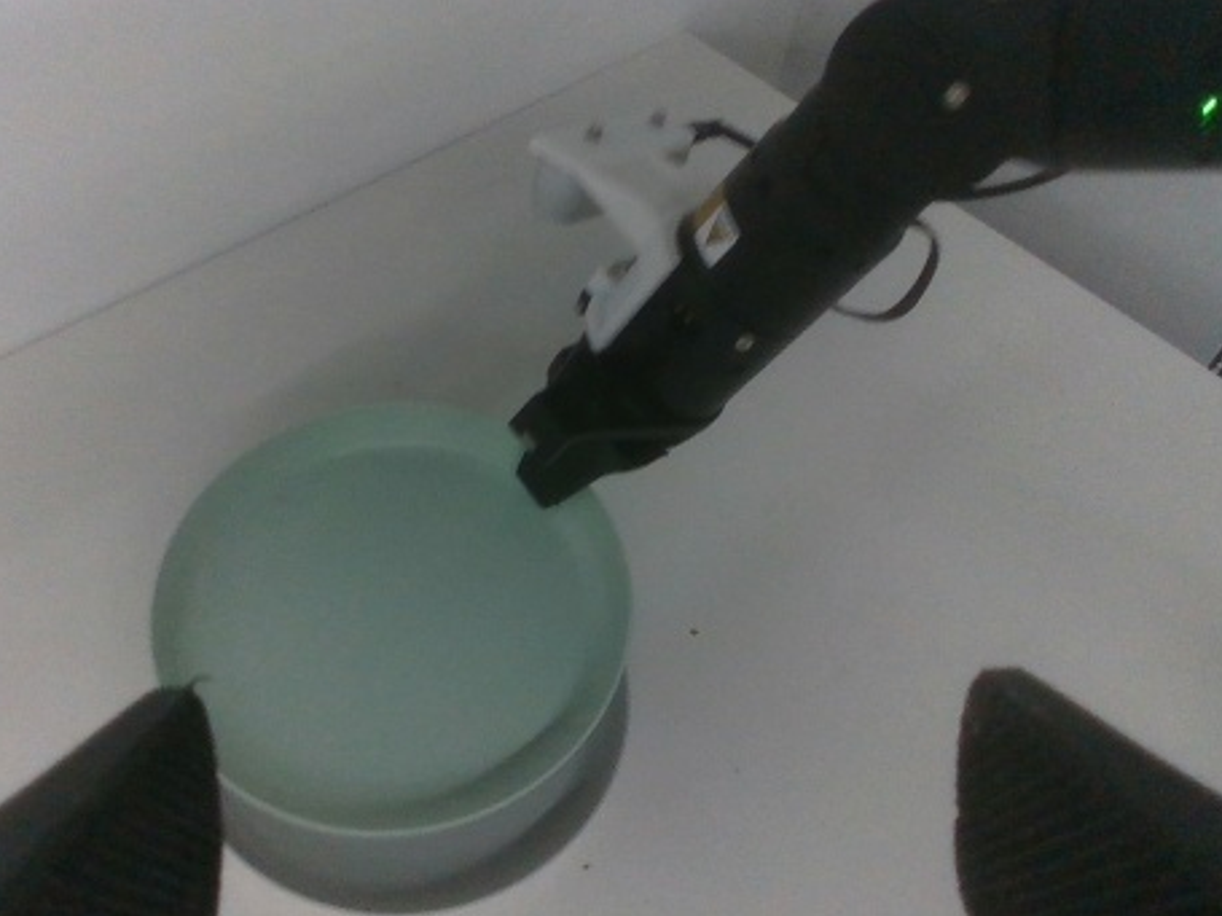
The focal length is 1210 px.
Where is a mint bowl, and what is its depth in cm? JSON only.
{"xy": [390, 608], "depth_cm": 49.7}
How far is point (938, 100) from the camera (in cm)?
32.6
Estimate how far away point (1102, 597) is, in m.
0.601
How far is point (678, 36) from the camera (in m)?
0.878
